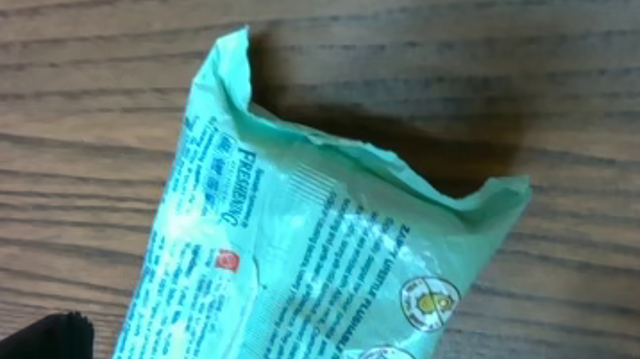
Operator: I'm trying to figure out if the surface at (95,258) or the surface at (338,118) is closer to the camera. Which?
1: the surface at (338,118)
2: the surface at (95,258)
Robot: 1
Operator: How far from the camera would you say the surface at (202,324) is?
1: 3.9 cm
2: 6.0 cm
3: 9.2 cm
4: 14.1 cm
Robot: 4
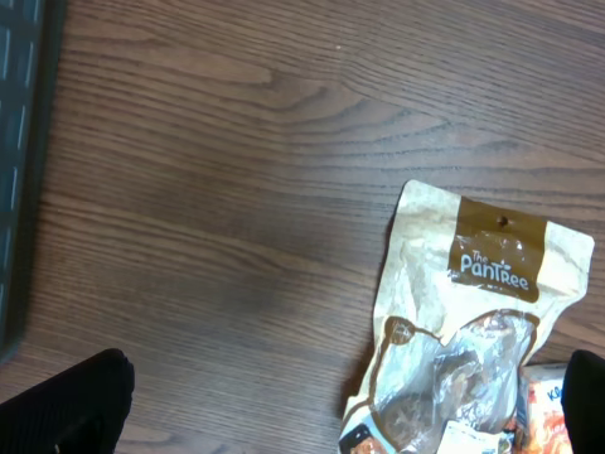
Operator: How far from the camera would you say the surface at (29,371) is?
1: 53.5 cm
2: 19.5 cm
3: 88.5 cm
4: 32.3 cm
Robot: 4
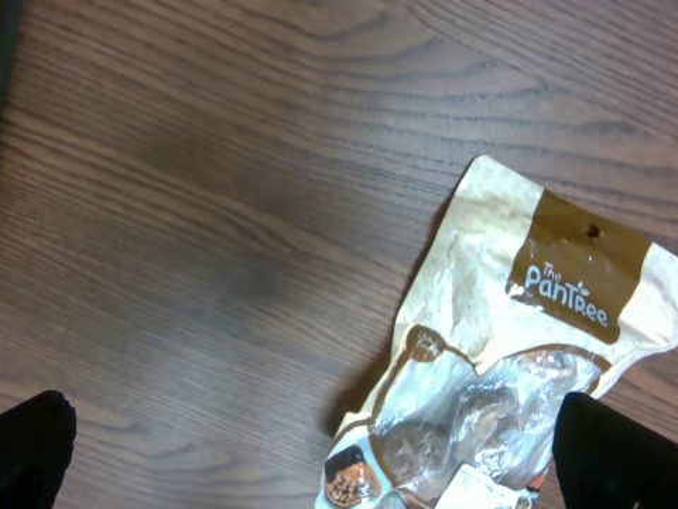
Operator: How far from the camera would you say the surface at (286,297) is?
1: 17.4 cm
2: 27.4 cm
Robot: 2
